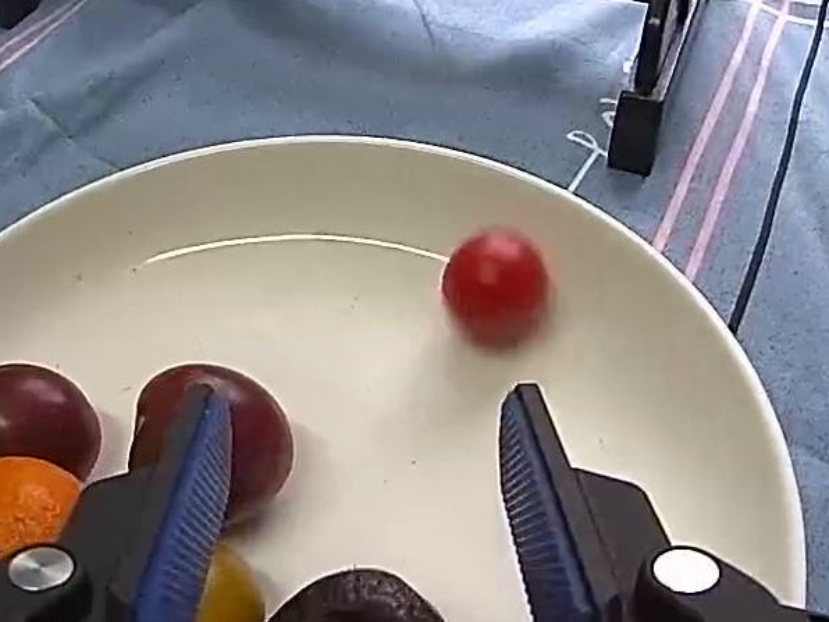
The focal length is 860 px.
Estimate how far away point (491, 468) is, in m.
0.21
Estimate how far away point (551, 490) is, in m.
0.09
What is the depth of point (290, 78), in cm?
36.4
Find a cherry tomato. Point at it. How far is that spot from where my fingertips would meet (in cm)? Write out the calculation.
Where the fingertips would meet: at (374, 428), depth ≈ 12.9 cm
Cherry tomato: at (495, 288), depth ≈ 22.5 cm
Ahead = object depth - fingertip depth = 22.5 - 12.9 = 9.6 cm
Right of the fingertips ≈ 3.3 cm
Down from the fingertips ≈ -1.1 cm
Total distance = sqrt(ahead^2 + right^2 + down^2) = sqrt(9.6^2 + 3.3^2 + (-1.1)^2) = 10.2 cm
